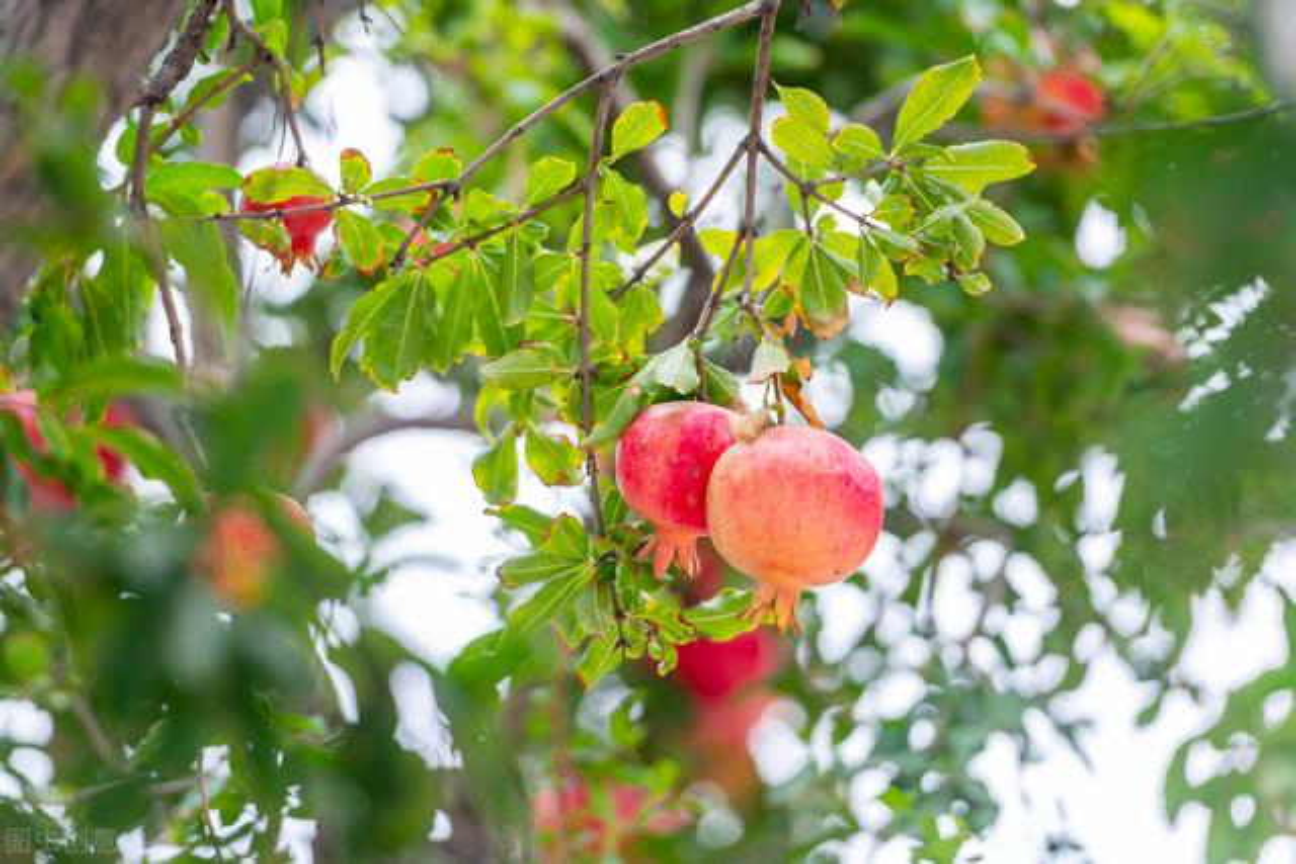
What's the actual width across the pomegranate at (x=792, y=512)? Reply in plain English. About 0.08 meters across.
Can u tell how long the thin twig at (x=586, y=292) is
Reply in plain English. I'd say 0.24 meters.
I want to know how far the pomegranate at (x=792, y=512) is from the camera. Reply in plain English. Somewhere near 1.24 meters.
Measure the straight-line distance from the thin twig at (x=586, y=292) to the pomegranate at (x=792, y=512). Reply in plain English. Roughly 0.19 meters in a straight line.
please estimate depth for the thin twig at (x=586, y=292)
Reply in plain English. Maybe 1.36 meters.
